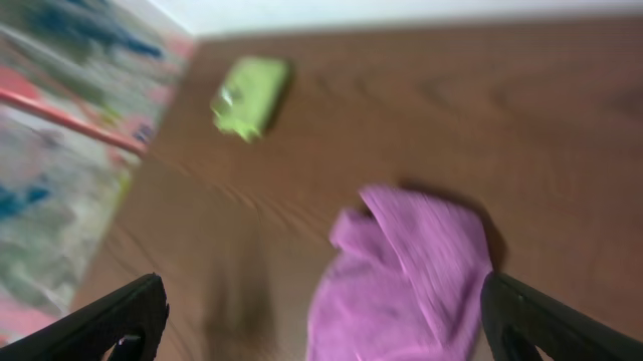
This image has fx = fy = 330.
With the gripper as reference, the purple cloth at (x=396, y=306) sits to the right.
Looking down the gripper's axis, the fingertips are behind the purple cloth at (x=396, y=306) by 7.9 in.
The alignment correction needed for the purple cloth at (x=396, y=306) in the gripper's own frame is 3.4 in to the right and 8.2 in down.
